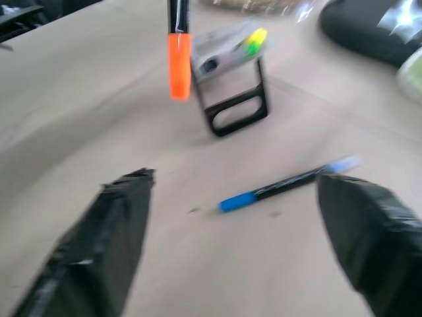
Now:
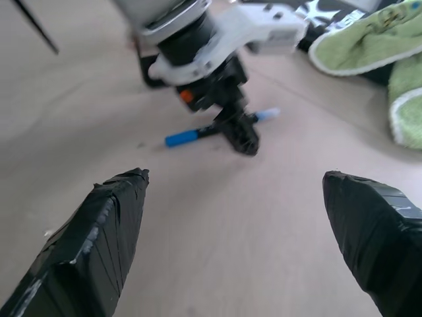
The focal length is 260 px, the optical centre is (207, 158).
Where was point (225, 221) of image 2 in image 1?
[285, 315]
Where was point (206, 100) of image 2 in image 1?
moved
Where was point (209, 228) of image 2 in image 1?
out of view
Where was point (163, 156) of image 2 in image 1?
[217, 224]
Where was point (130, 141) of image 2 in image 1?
[183, 205]
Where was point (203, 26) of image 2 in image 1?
moved
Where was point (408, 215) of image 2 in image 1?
on the gripper
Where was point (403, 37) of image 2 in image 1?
out of view
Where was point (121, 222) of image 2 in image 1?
on the gripper
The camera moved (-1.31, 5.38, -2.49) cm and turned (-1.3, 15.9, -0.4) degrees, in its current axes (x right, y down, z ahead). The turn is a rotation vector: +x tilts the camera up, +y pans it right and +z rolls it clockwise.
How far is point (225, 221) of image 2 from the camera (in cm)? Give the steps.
In image 1: (285, 315)
Lens distortion: small
Without the rotation = (285, 315) rotated by (1.3, -15.9, 0.4) degrees = (209, 301)
Disparity in y = 301 - 221 = 80 px
Pixels from centre = 301 - 158 = 143 px
Depth = (focal length * move down - pixels from centre * move ahead) / disparity = (260 * 5.38 - 143 * (-2.49)) / 80 = (1398.8 - (-356.07)) / 80 = 1754.87 / 80 = 21.9 cm
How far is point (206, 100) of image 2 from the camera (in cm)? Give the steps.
In image 1: it moved, so can't triangulate
Depth by eye ~ 21.8 cm
